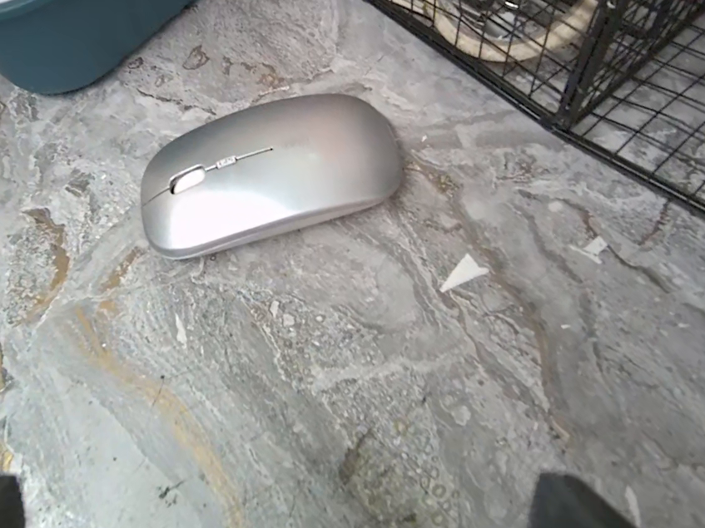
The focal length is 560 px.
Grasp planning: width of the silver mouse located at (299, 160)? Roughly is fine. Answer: 6 centimeters
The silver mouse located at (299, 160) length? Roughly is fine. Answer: 11 centimeters
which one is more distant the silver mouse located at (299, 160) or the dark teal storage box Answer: the dark teal storage box
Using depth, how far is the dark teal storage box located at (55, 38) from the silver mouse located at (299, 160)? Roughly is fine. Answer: 13 centimeters
